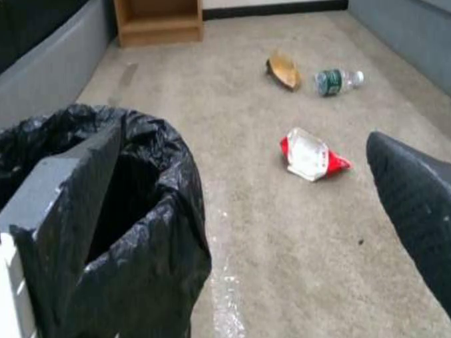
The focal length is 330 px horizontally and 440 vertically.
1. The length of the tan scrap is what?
155mm
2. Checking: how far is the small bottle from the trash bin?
928mm
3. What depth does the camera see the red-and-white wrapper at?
761mm
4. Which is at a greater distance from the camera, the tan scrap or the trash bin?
the tan scrap
